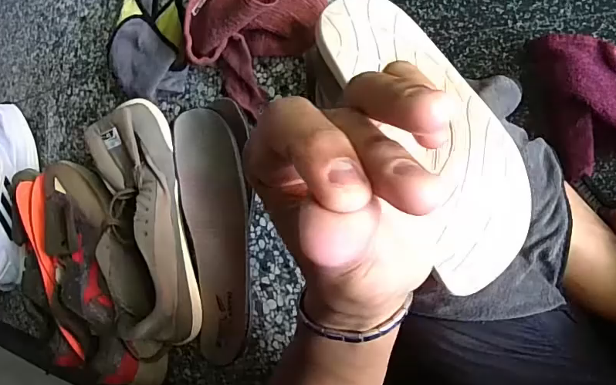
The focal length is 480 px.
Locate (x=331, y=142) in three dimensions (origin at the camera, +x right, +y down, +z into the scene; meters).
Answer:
(0.006, -0.013, 0.127)

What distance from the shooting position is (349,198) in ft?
0.398

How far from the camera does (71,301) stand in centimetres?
51.3

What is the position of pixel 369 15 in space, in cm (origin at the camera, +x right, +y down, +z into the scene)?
(4.9, -15.2, 38.7)

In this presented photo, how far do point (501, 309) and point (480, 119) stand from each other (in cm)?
17.0

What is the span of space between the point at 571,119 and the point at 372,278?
394mm

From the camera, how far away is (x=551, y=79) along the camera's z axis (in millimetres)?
473

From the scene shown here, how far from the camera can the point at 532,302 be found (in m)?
0.389

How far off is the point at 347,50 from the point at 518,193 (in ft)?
0.614

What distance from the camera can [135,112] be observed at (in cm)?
50.3

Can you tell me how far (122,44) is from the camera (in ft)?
1.725

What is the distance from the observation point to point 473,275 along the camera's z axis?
1.218 feet

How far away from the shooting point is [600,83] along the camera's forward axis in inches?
17.34

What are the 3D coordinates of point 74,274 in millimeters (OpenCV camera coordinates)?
(-292, 107, 532)

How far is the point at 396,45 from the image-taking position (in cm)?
38.1
